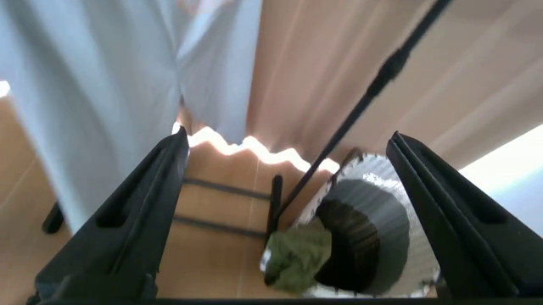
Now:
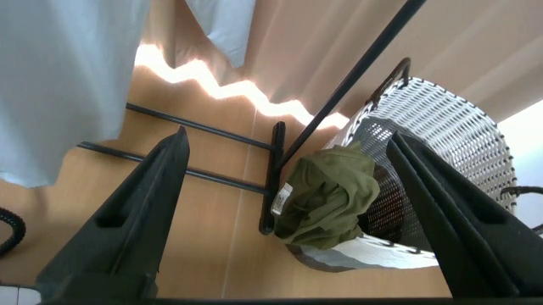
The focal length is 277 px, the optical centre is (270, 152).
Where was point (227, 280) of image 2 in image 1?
out of view
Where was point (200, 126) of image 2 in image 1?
[212, 185]
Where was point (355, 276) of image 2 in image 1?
out of view
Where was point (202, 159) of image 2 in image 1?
[213, 213]
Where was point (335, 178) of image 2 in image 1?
[296, 249]
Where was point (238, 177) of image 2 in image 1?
[243, 226]
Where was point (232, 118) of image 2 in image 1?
[237, 177]
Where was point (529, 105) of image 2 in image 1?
[488, 155]
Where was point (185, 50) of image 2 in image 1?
[199, 123]
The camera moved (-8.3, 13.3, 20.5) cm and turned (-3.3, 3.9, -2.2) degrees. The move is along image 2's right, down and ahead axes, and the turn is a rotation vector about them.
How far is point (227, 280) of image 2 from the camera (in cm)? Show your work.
Same point in image 1: out of view, so can't triangulate
Estimated depth ≈ 67.8 cm
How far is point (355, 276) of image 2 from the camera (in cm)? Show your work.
Same point in image 1: out of view, so can't triangulate
Estimated depth ≈ 79.7 cm
